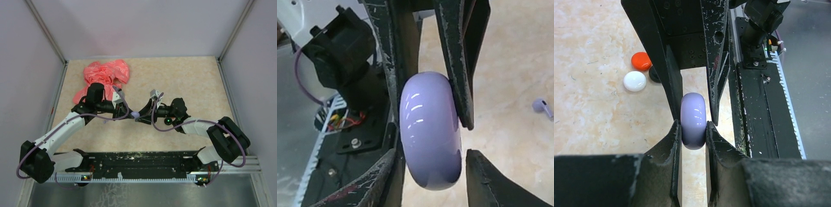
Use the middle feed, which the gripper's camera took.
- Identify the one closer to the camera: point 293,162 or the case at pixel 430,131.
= case at pixel 430,131
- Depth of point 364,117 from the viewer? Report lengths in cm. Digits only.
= 49.0
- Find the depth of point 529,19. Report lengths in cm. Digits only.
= 52.8
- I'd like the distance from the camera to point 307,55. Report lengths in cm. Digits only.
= 42.7
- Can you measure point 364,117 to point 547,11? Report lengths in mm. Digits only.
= 347
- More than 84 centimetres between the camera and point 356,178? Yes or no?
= No.
